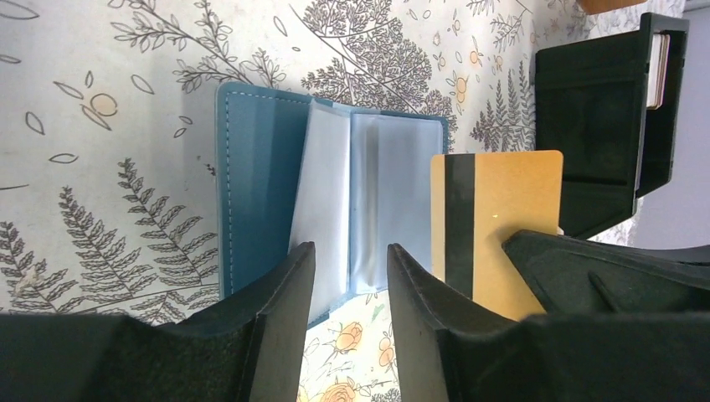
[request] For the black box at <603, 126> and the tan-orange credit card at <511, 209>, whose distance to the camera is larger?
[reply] It would be the black box.
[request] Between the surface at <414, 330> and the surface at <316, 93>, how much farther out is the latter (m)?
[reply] Estimated 0.089 metres.
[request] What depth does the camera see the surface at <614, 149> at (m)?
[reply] The depth is 0.269 metres.
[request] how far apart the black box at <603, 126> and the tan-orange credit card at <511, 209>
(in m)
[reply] 0.181 metres or so.
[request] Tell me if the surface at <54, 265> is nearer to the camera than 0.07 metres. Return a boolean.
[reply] False
